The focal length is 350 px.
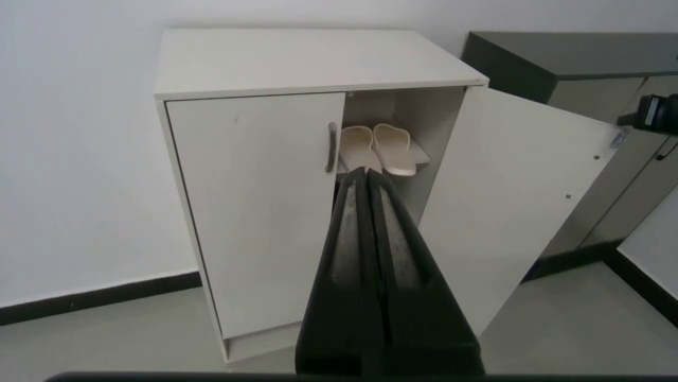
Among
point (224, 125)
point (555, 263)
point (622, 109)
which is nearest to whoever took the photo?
point (224, 125)

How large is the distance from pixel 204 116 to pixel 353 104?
0.468 m

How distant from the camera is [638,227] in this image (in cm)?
139.2

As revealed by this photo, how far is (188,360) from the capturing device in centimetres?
94.9

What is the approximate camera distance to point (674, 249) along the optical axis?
1.304 metres

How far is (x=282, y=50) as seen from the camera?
22.52 inches

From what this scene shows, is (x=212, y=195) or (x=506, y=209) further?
(x=506, y=209)

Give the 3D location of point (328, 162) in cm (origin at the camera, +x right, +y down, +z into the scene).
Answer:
(-1.3, -5.3, 57.1)

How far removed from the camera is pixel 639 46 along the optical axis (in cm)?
86.1

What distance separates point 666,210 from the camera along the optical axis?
1.302 metres

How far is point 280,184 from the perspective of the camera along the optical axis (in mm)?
574

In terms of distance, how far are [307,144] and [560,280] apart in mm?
1328

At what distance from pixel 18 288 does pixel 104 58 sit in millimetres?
696

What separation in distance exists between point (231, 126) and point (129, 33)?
13.02 inches

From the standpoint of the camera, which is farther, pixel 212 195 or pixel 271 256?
pixel 271 256

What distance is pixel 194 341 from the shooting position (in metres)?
0.986

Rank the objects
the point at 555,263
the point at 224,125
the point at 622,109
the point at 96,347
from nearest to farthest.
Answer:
1. the point at 224,125
2. the point at 622,109
3. the point at 96,347
4. the point at 555,263

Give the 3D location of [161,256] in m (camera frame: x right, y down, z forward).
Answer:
(-0.499, 0.174, 0.985)

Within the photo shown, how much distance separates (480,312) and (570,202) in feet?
1.342

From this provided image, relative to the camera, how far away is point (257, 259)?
680mm

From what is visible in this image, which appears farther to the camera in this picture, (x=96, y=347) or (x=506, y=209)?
(x=96, y=347)

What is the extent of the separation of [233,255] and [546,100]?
66.3cm

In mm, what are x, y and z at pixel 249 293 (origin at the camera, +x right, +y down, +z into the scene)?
(-189, 212, 747)
